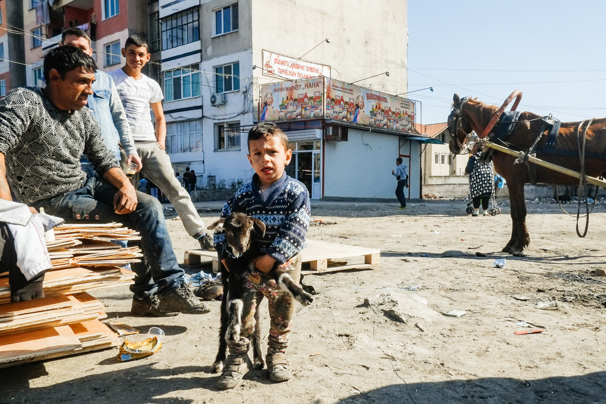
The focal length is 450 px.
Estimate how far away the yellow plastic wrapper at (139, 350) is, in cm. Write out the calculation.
Endpoints: (119, 351), (162, 346)
Physical span ≈ 27.8 cm
Apparent span = √((162 − 119)² + (351 − 346)²) = 43 px
Depth = focal length × physical span ÷ apparent span = 450 × 27.8 ÷ 43 = 290.9 cm
